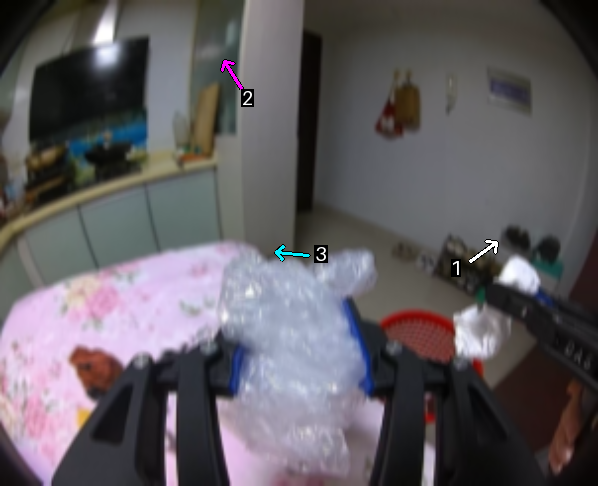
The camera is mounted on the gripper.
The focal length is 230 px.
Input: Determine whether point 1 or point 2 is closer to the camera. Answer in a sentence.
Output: Point 2 sits closer.
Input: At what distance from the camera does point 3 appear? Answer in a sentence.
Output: Point 3 sits about 1.28 metres away.
